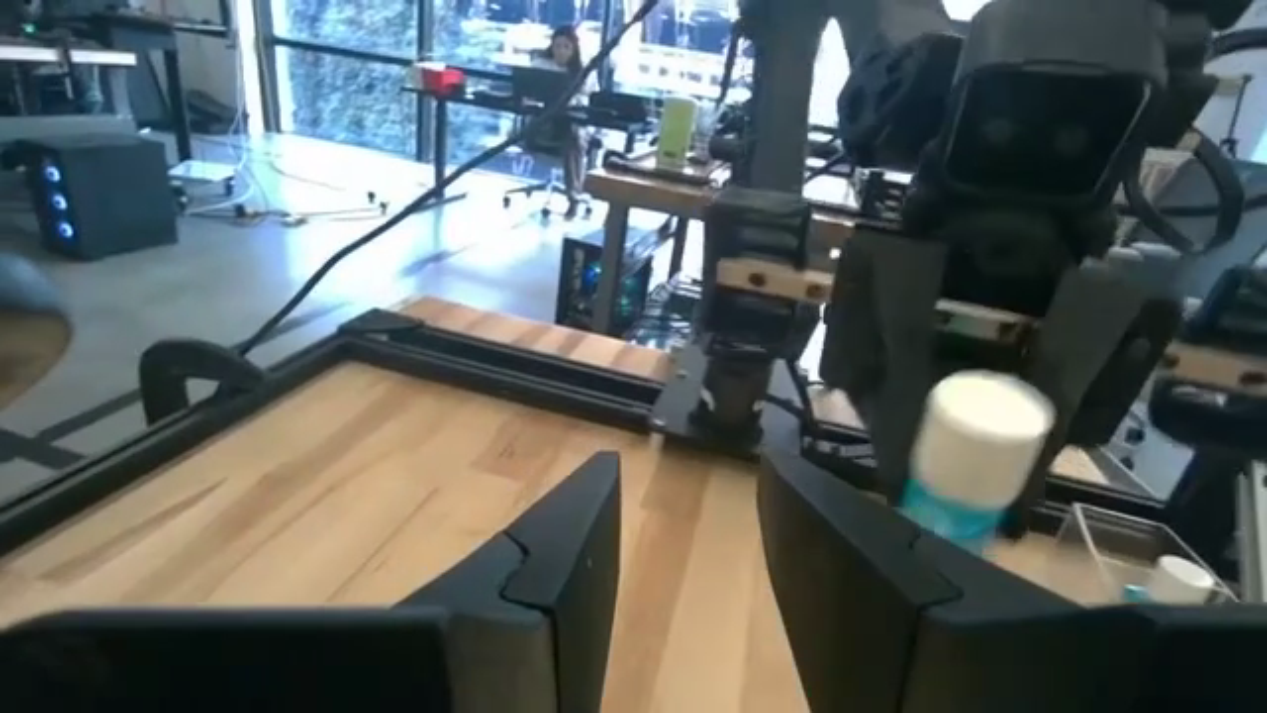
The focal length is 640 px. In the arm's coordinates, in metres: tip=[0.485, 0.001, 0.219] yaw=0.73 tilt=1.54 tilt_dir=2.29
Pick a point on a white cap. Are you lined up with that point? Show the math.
White cap: pixel (986, 412)
Spot straight below the gripper: below the picture
Error right in the picture ≈ 0.063 m
Error up in the picture ≈ 0.025 m
Picture right, in the arm's axes = (cos(yaw), sin(yaw)) = (cos(0.73), sin(0.73)) = (0.745, 0.667)
Picture up, in the arm's axes = (-sin(yaw), cos(yaw)) = (-0.667, 0.745)
Move = error right × picture right + error up × picture up = 0.063 × (0.745, 0.667) + 0.025 × (-0.667, 0.745) = (0.030, 0.061) m
New position = tip + move = (0.485, 0.001) + (0.030, 0.061) = (0.515, 0.062) m
Distance to move = √(0.030² + 0.061²) = 0.068 m
Lined up (within 0.02 m)? 0.068 ≥ 0.02, so no
